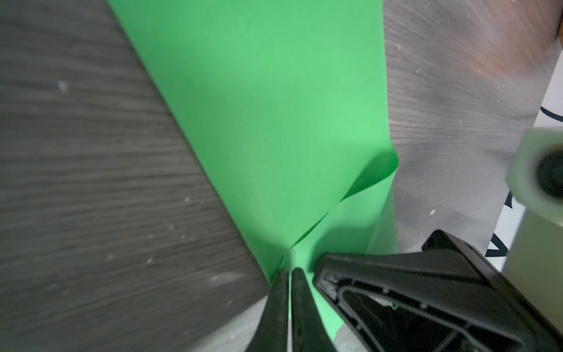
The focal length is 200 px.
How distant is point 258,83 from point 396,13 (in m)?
0.08

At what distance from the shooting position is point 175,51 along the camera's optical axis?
5.2cm

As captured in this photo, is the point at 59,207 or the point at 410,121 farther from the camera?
the point at 410,121

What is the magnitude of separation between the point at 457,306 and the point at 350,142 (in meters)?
0.08

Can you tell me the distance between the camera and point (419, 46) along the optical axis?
0.359ft

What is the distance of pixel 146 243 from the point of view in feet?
0.20

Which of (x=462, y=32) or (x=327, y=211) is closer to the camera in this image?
(x=327, y=211)

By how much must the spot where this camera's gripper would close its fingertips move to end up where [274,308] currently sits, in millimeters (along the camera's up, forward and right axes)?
(6, -26, -4)

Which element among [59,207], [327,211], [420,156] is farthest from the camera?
[420,156]

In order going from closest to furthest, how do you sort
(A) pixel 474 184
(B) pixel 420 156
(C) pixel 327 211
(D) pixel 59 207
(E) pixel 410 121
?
(D) pixel 59 207, (C) pixel 327 211, (E) pixel 410 121, (B) pixel 420 156, (A) pixel 474 184

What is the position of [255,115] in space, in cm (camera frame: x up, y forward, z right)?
(1.7, 6.7, -1.1)

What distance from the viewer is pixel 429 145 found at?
0.15 m

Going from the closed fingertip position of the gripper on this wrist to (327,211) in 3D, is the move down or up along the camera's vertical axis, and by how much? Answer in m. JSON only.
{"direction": "up", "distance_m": 0.030}

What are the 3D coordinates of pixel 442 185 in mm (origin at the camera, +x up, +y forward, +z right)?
(-15, 184, 145)

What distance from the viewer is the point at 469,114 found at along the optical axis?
0.18m

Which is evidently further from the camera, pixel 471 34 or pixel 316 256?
pixel 471 34

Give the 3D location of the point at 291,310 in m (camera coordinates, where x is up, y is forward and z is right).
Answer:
(-0.049, 0.074, 0.002)

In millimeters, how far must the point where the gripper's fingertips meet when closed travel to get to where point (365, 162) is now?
69

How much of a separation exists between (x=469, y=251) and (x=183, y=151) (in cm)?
14.3

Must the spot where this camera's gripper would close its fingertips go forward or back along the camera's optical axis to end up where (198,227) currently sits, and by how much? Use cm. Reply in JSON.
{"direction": "back", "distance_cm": 2.5}

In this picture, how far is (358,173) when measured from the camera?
10.4 cm

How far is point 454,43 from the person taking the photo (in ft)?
0.43

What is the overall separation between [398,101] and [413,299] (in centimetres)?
9.3

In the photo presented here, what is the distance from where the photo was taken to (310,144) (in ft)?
0.27

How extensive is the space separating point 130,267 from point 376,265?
9.7cm

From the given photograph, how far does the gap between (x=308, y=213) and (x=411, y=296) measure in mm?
53

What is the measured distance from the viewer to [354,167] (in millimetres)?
101
